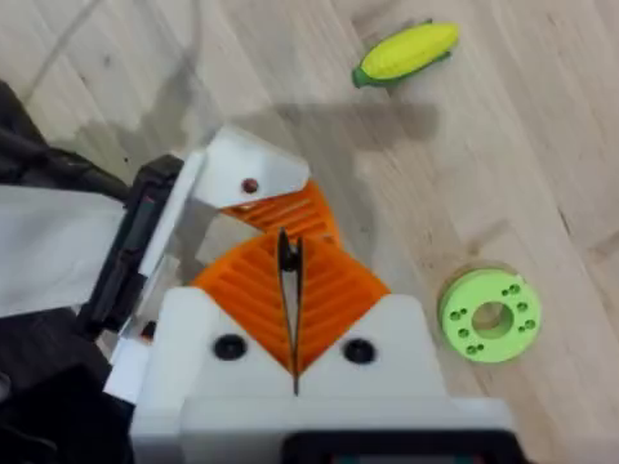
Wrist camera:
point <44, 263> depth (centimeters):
20.1
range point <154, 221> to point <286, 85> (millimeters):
225
